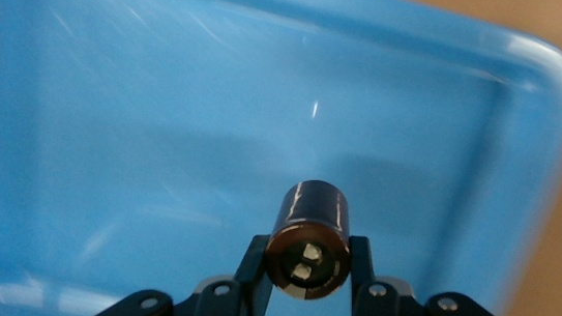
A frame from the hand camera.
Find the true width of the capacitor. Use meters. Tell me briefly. My estimate is 0.028 m.
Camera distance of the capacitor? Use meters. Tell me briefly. It's about 0.142 m away.
